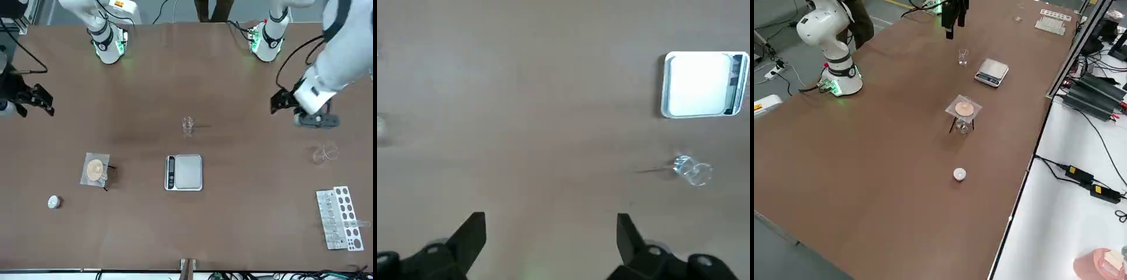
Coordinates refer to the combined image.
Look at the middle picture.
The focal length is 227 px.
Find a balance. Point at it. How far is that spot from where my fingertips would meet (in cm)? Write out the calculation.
Where the fingertips would meet: pixel (552, 216), depth ~ 15.6 cm
Balance: pixel (703, 84), depth ~ 51.3 cm
Forward = object depth - fingertip depth = 51.3 - 15.6 = 35.7 cm
Right of the fingertips ~ 32.5 cm
Down from the fingertips ~ -18.4 cm
Total distance = sqrt(forward**2 + right**2 + down**2) = sqrt(35.7**2 + 32.5**2 + (-18.4)**2) = 51.7 cm
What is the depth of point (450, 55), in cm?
48.4
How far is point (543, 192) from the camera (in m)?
0.582
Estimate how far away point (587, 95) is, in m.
0.530
